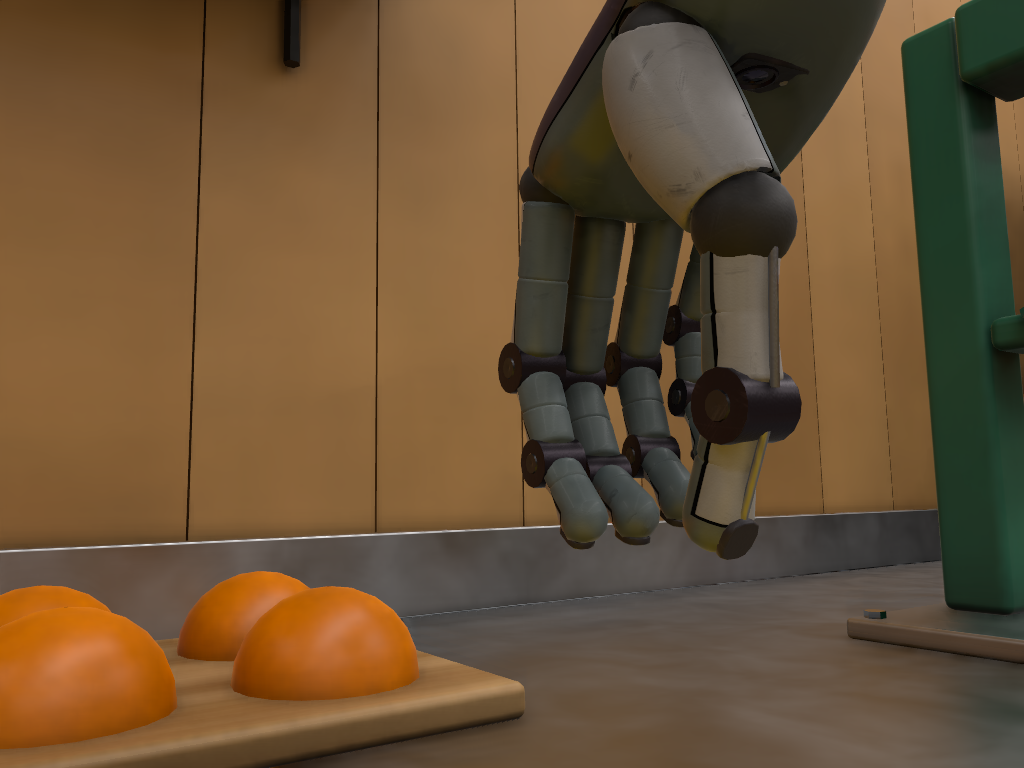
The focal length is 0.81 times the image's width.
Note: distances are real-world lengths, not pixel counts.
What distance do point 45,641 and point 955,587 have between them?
47.7 centimetres

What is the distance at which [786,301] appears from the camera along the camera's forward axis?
2.917ft

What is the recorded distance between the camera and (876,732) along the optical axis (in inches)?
11.73

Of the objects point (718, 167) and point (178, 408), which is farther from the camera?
point (178, 408)

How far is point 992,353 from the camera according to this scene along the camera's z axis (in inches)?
19.57

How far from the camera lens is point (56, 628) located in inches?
10.65

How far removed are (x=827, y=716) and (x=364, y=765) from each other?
0.175 meters

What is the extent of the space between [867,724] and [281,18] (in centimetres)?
56.9

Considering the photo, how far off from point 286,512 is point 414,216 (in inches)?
9.55

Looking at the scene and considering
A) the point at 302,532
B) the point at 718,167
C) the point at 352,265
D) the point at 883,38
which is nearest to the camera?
the point at 718,167

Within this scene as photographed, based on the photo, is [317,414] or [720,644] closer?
[720,644]

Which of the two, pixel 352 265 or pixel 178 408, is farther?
pixel 352 265

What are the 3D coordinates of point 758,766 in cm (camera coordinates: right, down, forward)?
(7.8, 12.0, 26.4)

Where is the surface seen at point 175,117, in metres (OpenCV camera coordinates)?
(-0.221, -0.175, 0.551)

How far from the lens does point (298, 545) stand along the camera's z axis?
0.552 metres

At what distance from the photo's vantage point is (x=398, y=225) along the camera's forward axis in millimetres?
635

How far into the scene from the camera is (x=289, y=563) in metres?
0.547

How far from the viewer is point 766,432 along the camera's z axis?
17.8 cm

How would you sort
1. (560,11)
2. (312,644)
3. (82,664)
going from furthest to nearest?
(560,11), (312,644), (82,664)

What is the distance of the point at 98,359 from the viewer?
508 millimetres

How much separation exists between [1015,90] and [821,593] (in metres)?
0.399

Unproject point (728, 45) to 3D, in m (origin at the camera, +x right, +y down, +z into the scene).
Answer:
(0.052, -0.081, 0.201)

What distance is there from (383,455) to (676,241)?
38.3 cm
